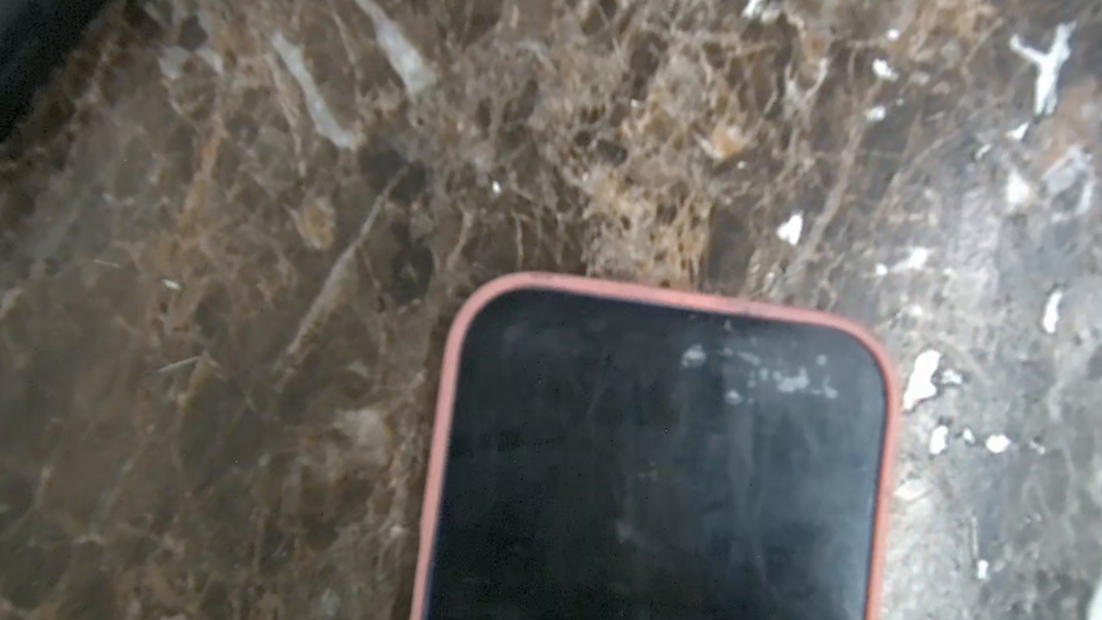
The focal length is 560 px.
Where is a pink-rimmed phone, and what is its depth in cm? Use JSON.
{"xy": [657, 483], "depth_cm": 9.2}
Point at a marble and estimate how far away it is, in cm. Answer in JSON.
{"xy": [185, 396], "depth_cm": 9.9}
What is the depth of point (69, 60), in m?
0.100
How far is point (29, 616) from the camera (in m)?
0.099
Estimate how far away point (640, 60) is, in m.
0.099
